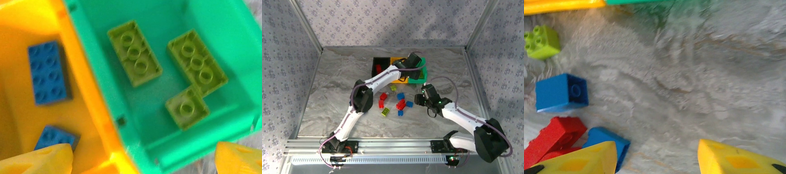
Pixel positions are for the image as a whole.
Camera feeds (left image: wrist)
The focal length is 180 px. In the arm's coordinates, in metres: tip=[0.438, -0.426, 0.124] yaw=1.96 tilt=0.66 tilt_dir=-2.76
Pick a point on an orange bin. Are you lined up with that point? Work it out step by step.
Orange bin: at (12, 33)
Spot straight below the gripper: (142, 148)
Gap right in the picture ≈ -0.117 m
Gap up in the picture ≈ 0.095 m
Picture right, in the arm's axes = (cos(yaw), sin(yaw)) = (cos(1.96), sin(1.96)) = (-0.379, 0.925)
Picture up, in the arm's axes = (-sin(yaw), cos(yaw)) = (-0.925, -0.379)
Move = gap right * picture right + gap up * picture up = -0.117 * (-0.379, 0.925) + 0.095 * (-0.925, -0.379) = (-0.044, -0.144) m
New position = tip + move = (0.438, -0.426) + (-0.044, -0.144) = (0.394, -0.570) m
Length of the move = sqrt((-0.044)^2 + (-0.144)^2) = 0.151 m
Lined up (within 0.02 m)? 0.151 >= 0.02, so no
